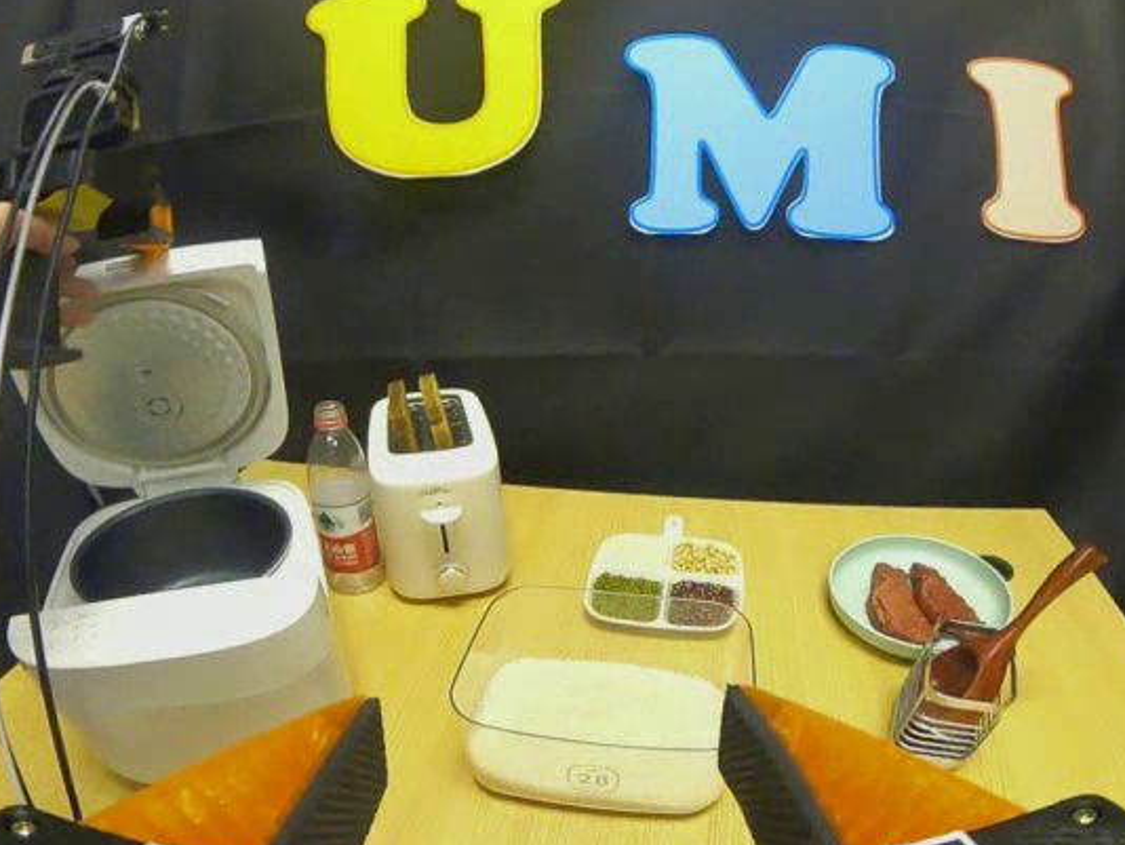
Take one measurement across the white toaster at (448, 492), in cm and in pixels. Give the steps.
Actual size ≈ 11.6 cm
Opposite edges: (374, 502), (500, 486)
Apparent size = √((500 − 374)² + (502 − 486)²) = 127 px
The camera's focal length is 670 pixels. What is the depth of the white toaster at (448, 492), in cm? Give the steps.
Distance from the camera = focal length × actual size / apparent size = 670 × 11.6 / 127 = 61.2 cm
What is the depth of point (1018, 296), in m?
0.747
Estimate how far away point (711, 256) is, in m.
0.806
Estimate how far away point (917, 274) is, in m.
0.772
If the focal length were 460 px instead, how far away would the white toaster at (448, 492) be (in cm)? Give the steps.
Distance from the camera = focal length × actual size / apparent size = 460 × 11.6 / 127 = 42.0 cm
